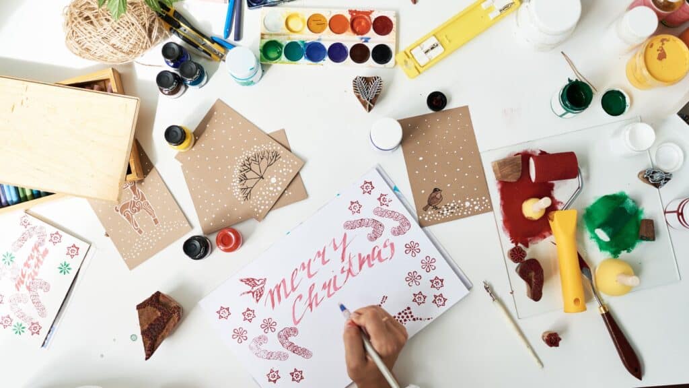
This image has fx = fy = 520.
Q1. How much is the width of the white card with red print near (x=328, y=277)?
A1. approx. 29.0 centimetres

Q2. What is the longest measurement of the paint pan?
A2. approx. 17.7 centimetres

